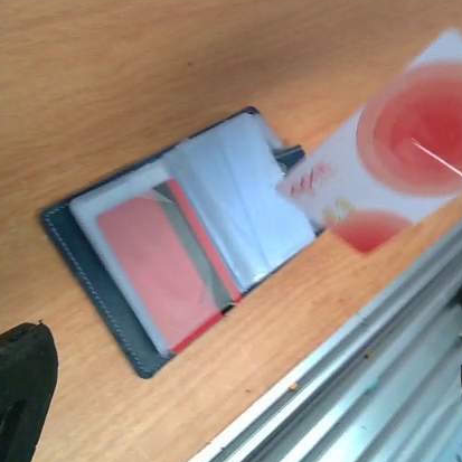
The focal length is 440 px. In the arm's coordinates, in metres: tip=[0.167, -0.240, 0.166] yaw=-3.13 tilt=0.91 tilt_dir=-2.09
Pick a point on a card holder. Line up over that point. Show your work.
Card holder: pixel (151, 345)
Going straight down, the gripper lands at: (91, 336)
Error right in the image ≈ 0.030 m
Error up in the image ≈ -0.004 m
Image right, in the arm's axes = (cos(yaw), sin(yaw)) = (cos(-3.13), sin(-3.13)) = (-1.000, -0.012)
Image up, in the arm's axes = (-sin(yaw), cos(yaw)) = (0.012, -1.000)
Move = error right · image right + error up · image up = 0.030 · (-1.000, -0.012) + (-0.004) · (0.012, -1.000) = (-0.030, 0.004) m
Target = tip + move = (0.167, -0.240) + (-0.030, 0.004) = (0.137, -0.236) m
Length of the move = √((-0.030)² + 0.004²) = 0.030 m
Lined up already (within 0.02 m)? 0.030 ≥ 0.02, so no
